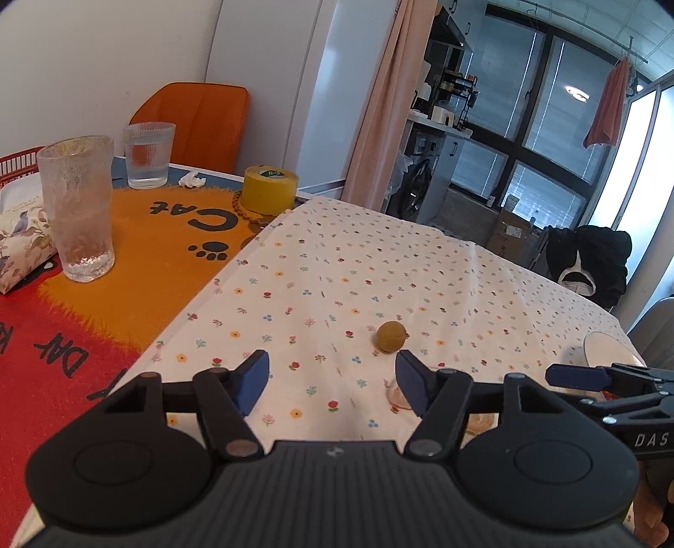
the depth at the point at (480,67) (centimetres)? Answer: 211.5
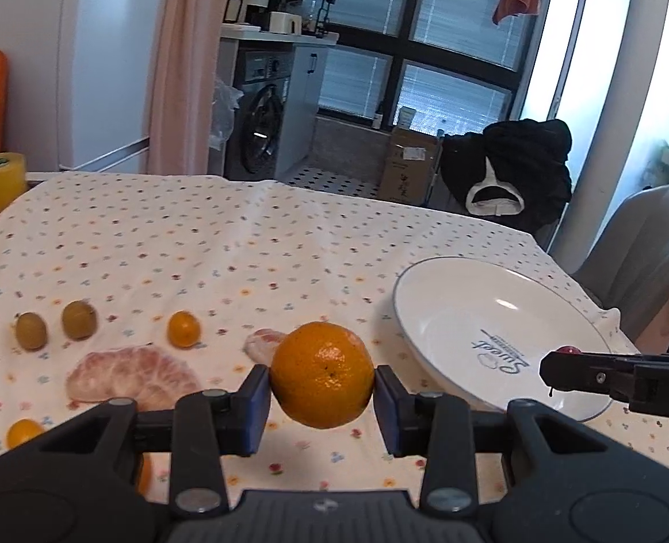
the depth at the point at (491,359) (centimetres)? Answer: 33.2
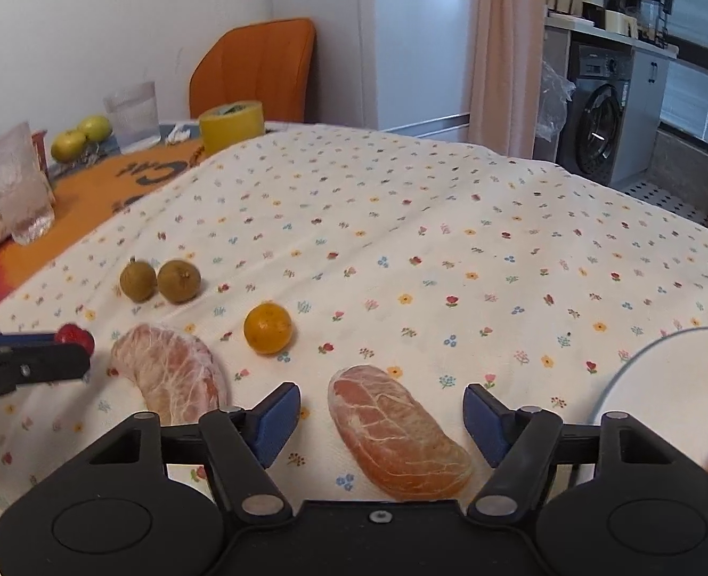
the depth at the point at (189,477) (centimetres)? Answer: 13.9
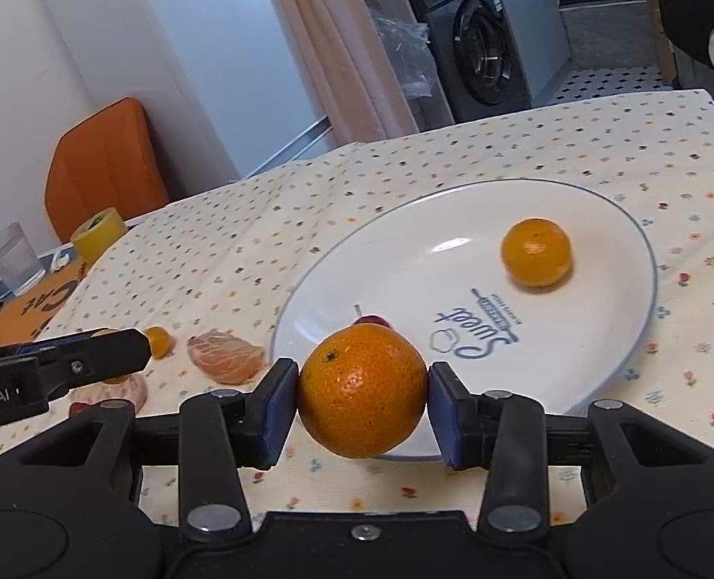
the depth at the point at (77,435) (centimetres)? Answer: 8.0
